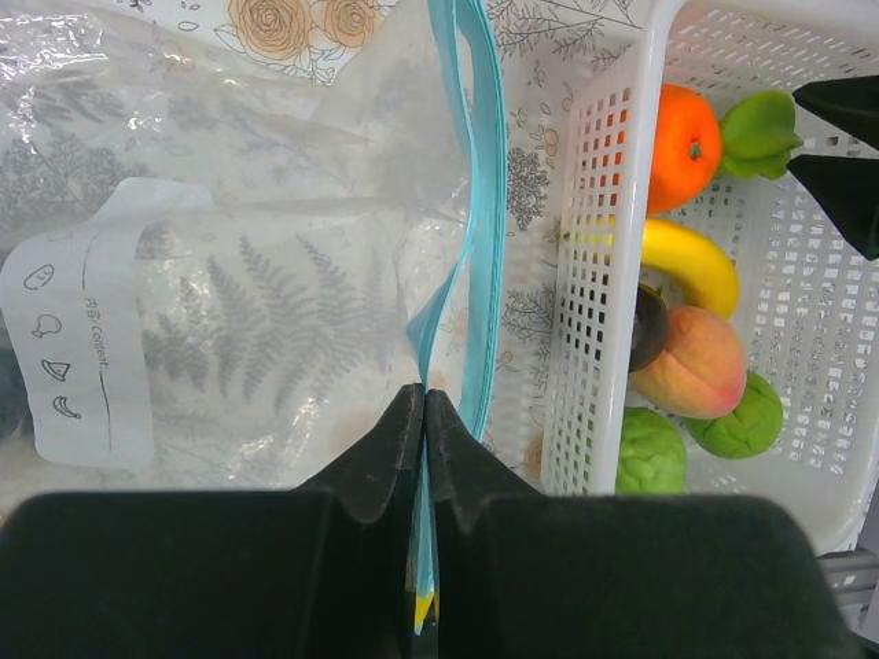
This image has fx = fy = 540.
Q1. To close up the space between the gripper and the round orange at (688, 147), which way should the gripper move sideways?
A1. Right

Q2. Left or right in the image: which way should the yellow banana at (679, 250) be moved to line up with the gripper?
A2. Left

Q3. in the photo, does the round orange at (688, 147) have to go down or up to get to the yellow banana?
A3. Down

